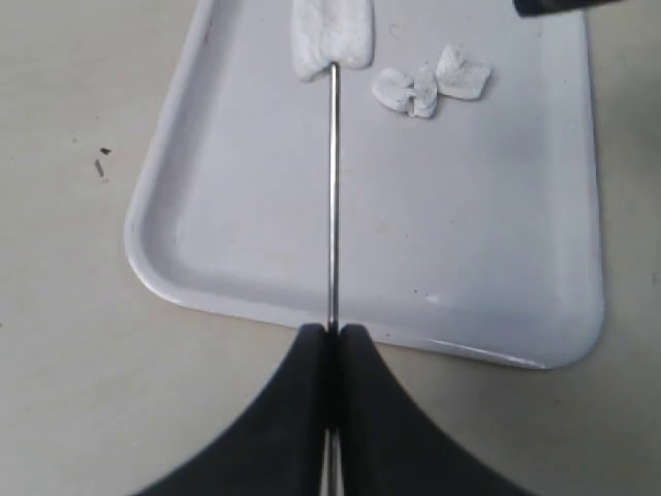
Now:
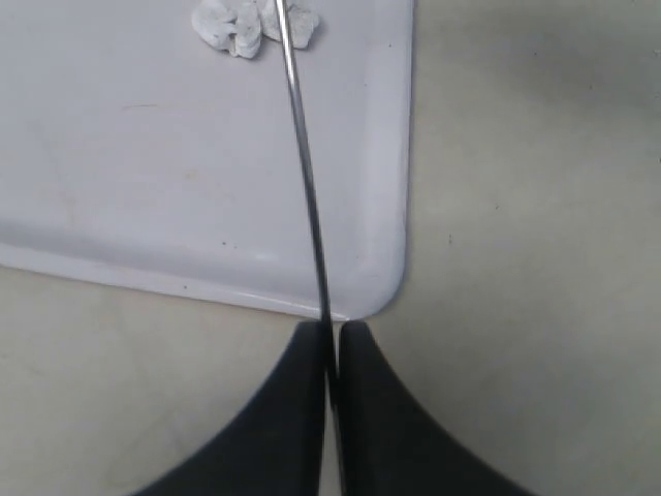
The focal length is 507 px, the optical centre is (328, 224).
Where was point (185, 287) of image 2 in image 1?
[386, 333]
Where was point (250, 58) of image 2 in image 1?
[428, 117]
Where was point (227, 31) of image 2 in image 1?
[407, 95]
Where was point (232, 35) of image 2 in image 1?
[411, 98]
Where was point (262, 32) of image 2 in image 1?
[438, 91]
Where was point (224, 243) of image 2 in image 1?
[417, 290]
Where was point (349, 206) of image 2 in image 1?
[537, 249]
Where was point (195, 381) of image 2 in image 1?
hidden
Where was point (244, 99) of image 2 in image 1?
[424, 155]
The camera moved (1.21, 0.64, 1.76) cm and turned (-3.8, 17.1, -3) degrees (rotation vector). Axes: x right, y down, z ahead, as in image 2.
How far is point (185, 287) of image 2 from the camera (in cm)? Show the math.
In image 1: (386, 333)
Lens distortion: small
Corrected for the turn = (386, 333) rotated by (3.8, -17.1, 3) degrees = (229, 298)
Shift in x = 229 - 185 = 44 px
Pixels from centre = 229 - 328 = -99 px
Depth = (focal length * move right - pixels from centre * move ahead) / shift = (507 * 1.21 - (-99) * 1.76) / 44 = (613.47 - (-174.24)) / 44 = 787.71 / 44 = 17.9 cm
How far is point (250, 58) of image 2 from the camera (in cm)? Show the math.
In image 1: (428, 117)
Lens distortion: small
Corrected for the turn = (428, 117) rotated by (3.8, -17.1, 3) degrees = (282, 84)
Shift in x = 282 - 250 = 32 px
Pixels from centre = 282 - 328 = -46 px
Depth = (focal length * move right - pixels from centre * move ahead) / shift = (507 * 1.21 - (-46) * 1.76) / 32 = (613.47 - (-80.96)) / 32 = 694.43 / 32 = 21.7 cm
